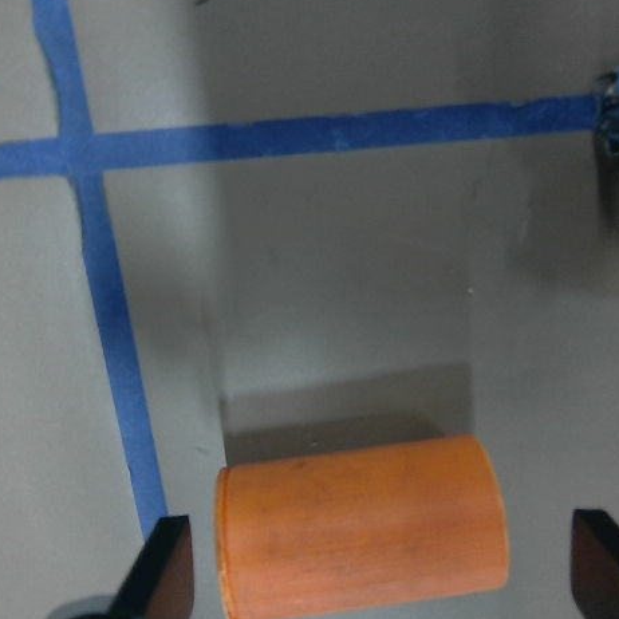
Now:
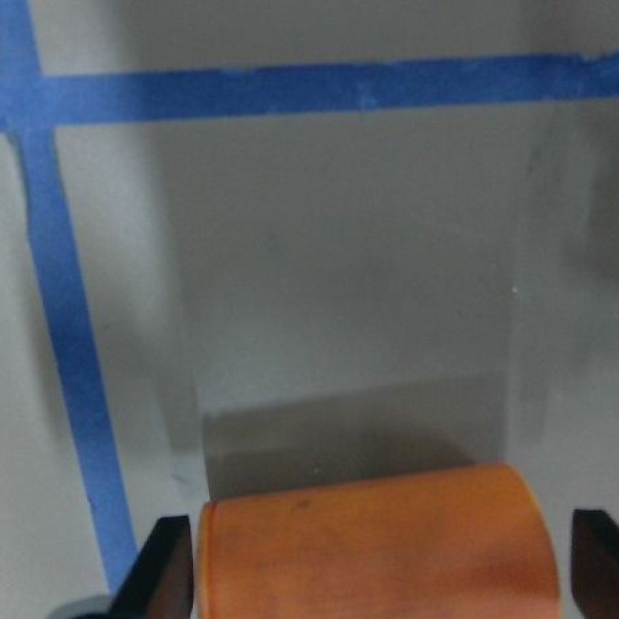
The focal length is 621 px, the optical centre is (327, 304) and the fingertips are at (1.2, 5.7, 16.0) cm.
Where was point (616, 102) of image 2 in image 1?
[541, 138]
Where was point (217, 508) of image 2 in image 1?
[231, 470]
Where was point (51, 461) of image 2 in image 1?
[99, 436]
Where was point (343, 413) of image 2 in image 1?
[334, 395]
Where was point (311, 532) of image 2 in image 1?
[306, 484]
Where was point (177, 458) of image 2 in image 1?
[200, 433]
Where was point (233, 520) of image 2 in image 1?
[244, 477]
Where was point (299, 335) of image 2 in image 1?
[296, 331]
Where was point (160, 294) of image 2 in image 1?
[184, 299]
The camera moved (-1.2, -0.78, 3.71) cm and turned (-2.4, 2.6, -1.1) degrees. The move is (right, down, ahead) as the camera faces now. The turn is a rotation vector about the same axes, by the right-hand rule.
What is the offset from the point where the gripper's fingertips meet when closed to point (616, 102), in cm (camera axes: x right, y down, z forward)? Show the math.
Same point in image 1: (541, 138)
Lens distortion: small
With the camera's turn undone = (541, 138) rotated by (2.4, -2.6, 1.1) degrees = (516, 116)
Disparity in x = 516 - 616 = -100 px
Pixels from centre = 516 - 327 = 189 px
Depth = (focal length * move right - pixels from centre * move ahead) / disparity = (621 * (-1.2) - 189 * 3.71) / (-100) = (-745.2 - 701.19) / (-100) = -1446.39 / (-100) = 14.5 cm
Right of the camera = (x - centre x) * depth / focal length = (616 - 327) * 14.5 / 621 = 6.7 cm
Down from the camera = (y - centre y) * depth / focal length = (102 - 304) * 14.5 / 621 = -4.7 cm
Offset = (right, down, depth) - fingertips = (6.7, -4.7, 14.5) - (1.2, 5.7, 16.0) = (5.5, -10.4, -1.5) cm
Between the fingers? no
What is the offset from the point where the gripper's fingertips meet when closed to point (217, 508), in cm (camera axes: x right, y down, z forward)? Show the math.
Same point in image 1: (231, 470)
Lens distortion: small
With the camera's turn undone = (231, 470) rotated by (2.4, -2.6, 1.1) degrees = (200, 442)
Disparity in y = 442 - 508 = -66 px
Pixels from centre = 442 - 304 = 138 px
Depth = (focal length * move down - pixels from centre * move ahead) / disparity = (621 * (-0.78) - 138 * 3.71) / (-66) = (-484.38 - 511.98) / (-66) = -996.36 / (-66) = 15.1 cm
Right of the camera = (x - centre x) * depth / focal length = (217 - 327) * 15.1 / 621 = -2.7 cm
Down from the camera = (y - centre y) * depth / focal length = (508 - 304) * 15.1 / 621 = 5.0 cm
Offset = (right, down, depth) - fingertips = (-2.7, 5.0, 15.1) - (1.2, 5.7, 16.0) = (-3.9, -0.7, -0.9) cm
Between the fingers? maybe
